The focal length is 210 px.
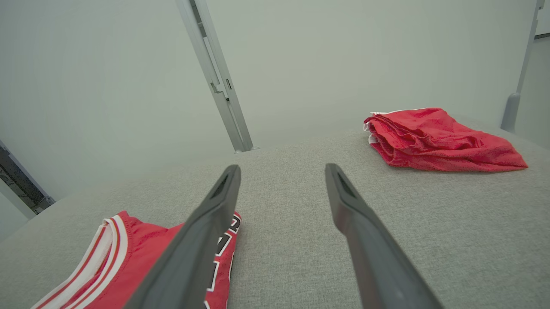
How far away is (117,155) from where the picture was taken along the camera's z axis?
0.87 meters

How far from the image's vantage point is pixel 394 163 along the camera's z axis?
0.970ft

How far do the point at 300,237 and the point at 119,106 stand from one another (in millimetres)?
837

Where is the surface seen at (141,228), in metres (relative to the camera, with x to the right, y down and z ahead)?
(-0.178, 0.102, 0.284)

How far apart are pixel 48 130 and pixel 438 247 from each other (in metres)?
1.26

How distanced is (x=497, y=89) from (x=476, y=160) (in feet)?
2.31

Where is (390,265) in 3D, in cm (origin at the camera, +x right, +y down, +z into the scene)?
(3.4, 3.3, 6.1)

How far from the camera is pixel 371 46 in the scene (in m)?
0.64

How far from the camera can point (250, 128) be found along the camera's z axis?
31.14 inches

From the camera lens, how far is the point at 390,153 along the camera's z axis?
1.018 ft

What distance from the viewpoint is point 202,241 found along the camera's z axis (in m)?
0.07

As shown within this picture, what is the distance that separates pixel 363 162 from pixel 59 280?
0.47m

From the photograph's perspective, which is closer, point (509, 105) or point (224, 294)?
point (224, 294)

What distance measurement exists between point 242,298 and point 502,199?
0.981 feet

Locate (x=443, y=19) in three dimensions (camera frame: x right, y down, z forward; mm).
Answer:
(505, -397, 599)

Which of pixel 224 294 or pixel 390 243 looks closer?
pixel 390 243

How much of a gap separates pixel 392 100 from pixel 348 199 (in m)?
0.76

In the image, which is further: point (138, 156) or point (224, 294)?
point (138, 156)

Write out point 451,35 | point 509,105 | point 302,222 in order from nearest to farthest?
point 302,222
point 451,35
point 509,105

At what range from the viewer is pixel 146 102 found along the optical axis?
0.76 meters

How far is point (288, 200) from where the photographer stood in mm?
301

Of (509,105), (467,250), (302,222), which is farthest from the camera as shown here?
(509,105)

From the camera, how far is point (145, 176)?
515mm
